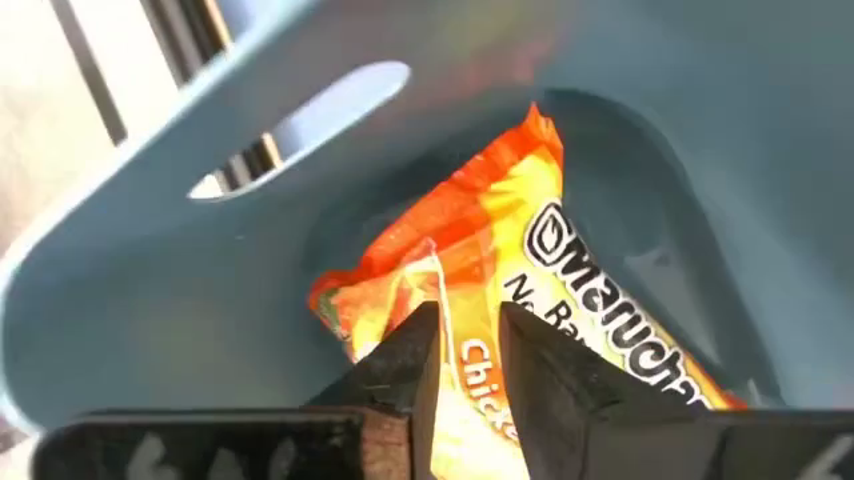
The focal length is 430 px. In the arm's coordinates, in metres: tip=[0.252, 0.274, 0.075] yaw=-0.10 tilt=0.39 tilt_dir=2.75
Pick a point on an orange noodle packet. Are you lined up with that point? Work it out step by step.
Orange noodle packet: pixel (482, 248)
Spot straight below the gripper: (496, 285)
Offset right in the picture ≈ -0.005 m
Offset up in the picture ≈ 0.012 m
Picture right, in the arm's axes = (cos(yaw), sin(yaw)) = (cos(-0.10), sin(-0.10)) = (0.995, -0.100)
Picture up, in the arm's axes = (-sin(yaw), cos(yaw)) = (0.100, 0.995)
Move = offset right · picture right + offset up · picture up = -0.005 · (0.995, -0.100) + 0.012 · (0.100, 0.995) = (-0.004, 0.012) m
New position = tip + move = (0.252, 0.274) + (-0.004, 0.012) = (0.248, 0.286) m
Distance to move = √((-0.004)² + 0.012²) = 0.013 m
Lined up (within 0.02 m)? 0.013 < 0.02, so yes
